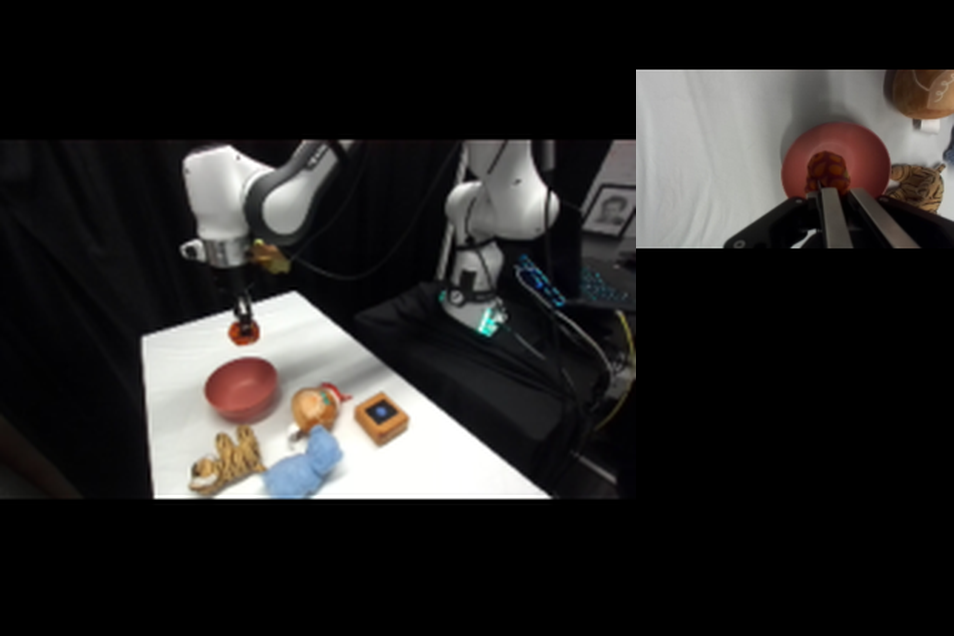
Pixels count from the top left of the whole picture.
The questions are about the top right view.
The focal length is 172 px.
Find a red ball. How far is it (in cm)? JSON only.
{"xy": [828, 169], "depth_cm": 14.0}
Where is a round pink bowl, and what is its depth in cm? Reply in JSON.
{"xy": [865, 152], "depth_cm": 30.4}
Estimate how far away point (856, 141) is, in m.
0.299
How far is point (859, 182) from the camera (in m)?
0.327
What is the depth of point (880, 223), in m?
0.082
